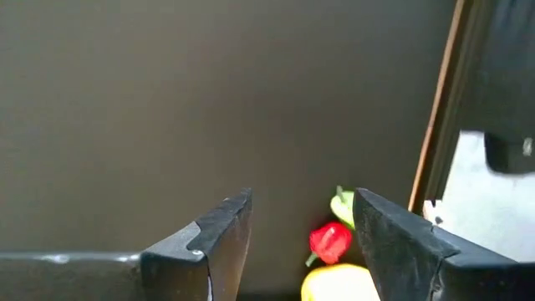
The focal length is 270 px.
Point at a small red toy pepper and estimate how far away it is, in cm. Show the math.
Position in the image: (331, 237)
Endpoints: (326, 225), (330, 263)
Span in pixels = sqrt((330 - 326)**2 + (263 - 225)**2) = 38 px
Actual span ~ 3.4 cm
Depth = focal length * actual span / span in pixels = 270 * 3.4 / 38 = 24.2 cm
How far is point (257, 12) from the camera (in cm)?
19.1
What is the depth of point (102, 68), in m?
0.180
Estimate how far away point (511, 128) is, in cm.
26.3
